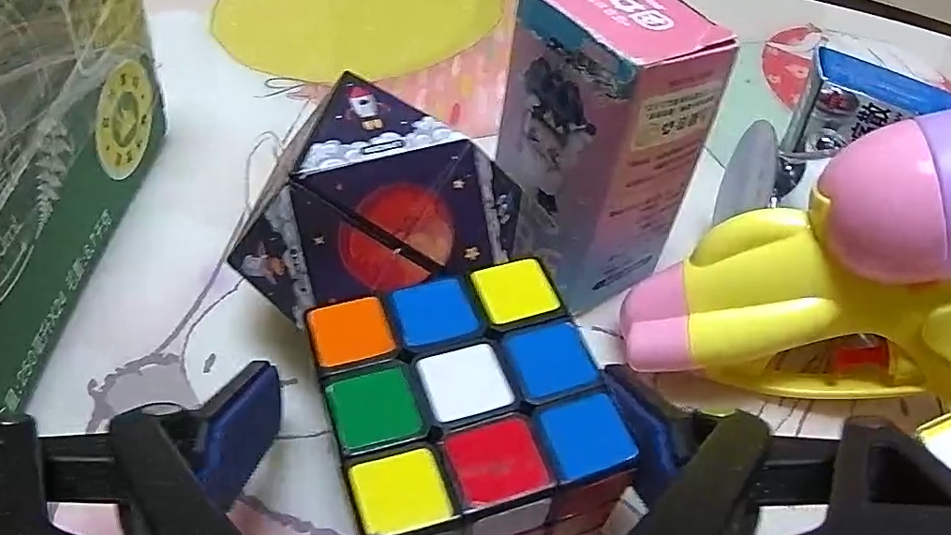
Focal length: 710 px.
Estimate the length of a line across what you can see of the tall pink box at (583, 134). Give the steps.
Actual span ≈ 5.2 cm
Endpoints: (502, 106), (693, 172)
Span in the image = √((693 - 502)² + (172 - 106)²) = 202 px
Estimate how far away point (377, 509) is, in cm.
10.0
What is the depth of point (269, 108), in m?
0.260
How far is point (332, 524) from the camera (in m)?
0.149
